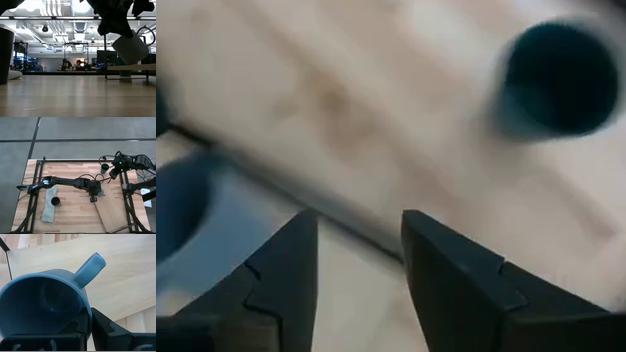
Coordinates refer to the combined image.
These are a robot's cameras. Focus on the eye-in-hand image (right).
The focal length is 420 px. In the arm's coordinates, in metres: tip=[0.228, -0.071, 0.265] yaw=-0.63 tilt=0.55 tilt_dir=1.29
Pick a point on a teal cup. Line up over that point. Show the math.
Teal cup: pixel (560, 79)
Going straight down, the gripper lands at: (404, 222)
Error right in the image ~ 0.135 m
Error up in the image ~ 0.122 m
Image right, in the arm's axes = (cos(yaw), sin(yaw)) = (cos(-0.63), sin(-0.63)) = (0.808, -0.589)
Image up, in the arm's axes = (-sin(yaw), cos(yaw)) = (0.589, 0.808)
Move = error right * image right + error up * image up = 0.135 * (0.808, -0.589) + 0.122 * (0.589, 0.808) = (0.181, 0.019) m
Goal = tip + move = (0.228, -0.071) + (0.181, 0.019) = (0.409, -0.052) m
Length of the move = sqrt(0.181**2 + 0.019**2) = 0.182 m
Lined up to begin with (within 0.02 m)? 0.182 >= 0.02, so no
